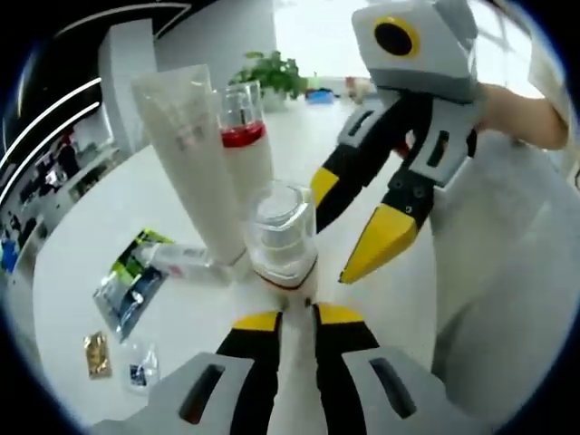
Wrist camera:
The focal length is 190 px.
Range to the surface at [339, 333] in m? 0.071 m
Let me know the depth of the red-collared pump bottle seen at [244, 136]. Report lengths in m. 0.132 m
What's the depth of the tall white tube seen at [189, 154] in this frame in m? 0.099 m
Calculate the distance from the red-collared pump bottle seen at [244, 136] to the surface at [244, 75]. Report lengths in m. 0.874 m
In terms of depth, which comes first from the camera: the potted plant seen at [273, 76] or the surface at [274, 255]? The surface at [274, 255]
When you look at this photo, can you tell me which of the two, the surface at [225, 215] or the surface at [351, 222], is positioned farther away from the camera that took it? The surface at [351, 222]
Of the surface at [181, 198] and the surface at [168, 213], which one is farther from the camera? The surface at [168, 213]
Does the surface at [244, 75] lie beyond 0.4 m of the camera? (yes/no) Yes
